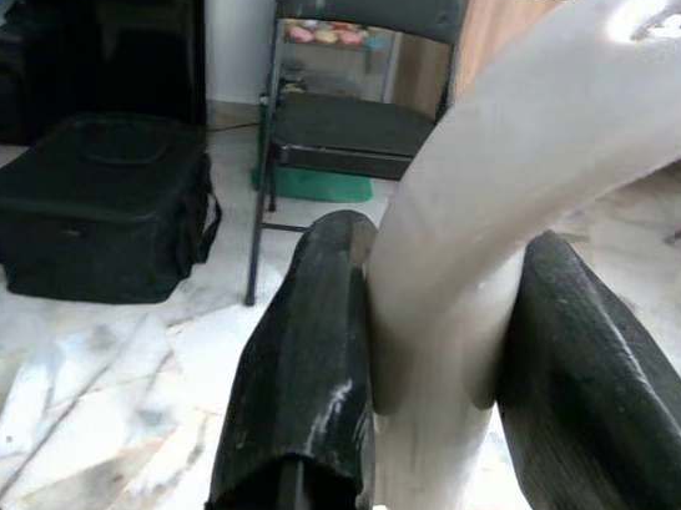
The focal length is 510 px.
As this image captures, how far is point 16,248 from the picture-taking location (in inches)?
37.40

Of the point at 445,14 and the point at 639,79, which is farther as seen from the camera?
the point at 445,14

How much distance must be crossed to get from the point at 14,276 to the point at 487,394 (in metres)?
1.129

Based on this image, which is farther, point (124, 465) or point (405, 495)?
point (124, 465)

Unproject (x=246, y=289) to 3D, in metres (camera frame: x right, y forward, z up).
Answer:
(-0.207, 1.127, -0.076)

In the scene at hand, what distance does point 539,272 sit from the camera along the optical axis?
0.219 ft

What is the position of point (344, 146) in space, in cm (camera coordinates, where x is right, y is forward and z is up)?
(1.0, 90.7, 19.8)

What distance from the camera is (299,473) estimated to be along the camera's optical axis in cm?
7.3

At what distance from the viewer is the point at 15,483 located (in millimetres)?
765

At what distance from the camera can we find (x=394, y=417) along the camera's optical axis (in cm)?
7.8

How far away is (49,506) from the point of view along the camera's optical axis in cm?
74.7

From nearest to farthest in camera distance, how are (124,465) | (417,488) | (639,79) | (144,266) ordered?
1. (639,79)
2. (417,488)
3. (124,465)
4. (144,266)

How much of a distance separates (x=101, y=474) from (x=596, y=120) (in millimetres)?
897

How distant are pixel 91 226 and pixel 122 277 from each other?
0.426ft

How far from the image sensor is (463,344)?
0.210ft

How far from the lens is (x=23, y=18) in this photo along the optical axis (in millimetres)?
1076

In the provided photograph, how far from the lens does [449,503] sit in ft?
0.316

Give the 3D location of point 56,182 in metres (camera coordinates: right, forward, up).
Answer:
(-0.537, 0.960, 0.138)

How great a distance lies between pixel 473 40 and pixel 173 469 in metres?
1.194

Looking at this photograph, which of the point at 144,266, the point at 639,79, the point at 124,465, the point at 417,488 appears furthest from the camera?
the point at 144,266

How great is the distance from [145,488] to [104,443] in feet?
0.347

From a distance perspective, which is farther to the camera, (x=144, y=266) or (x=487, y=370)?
(x=144, y=266)

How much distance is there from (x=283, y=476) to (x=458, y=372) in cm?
3.0
